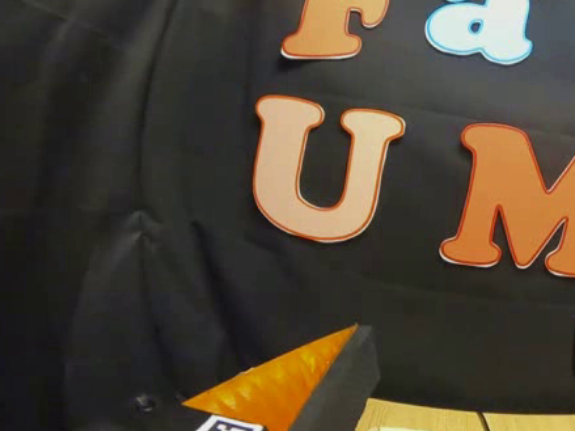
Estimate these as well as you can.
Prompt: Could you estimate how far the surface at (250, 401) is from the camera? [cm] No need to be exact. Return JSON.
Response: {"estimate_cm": 11}

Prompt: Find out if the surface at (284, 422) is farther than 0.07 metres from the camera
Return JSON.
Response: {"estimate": true}

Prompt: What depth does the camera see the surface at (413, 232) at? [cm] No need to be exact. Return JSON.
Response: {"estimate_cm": 77}

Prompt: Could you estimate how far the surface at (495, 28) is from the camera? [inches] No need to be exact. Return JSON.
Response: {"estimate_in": 28}

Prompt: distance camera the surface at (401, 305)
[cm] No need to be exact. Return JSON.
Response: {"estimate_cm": 80}

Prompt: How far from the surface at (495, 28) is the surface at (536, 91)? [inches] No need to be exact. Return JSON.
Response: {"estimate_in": 7}

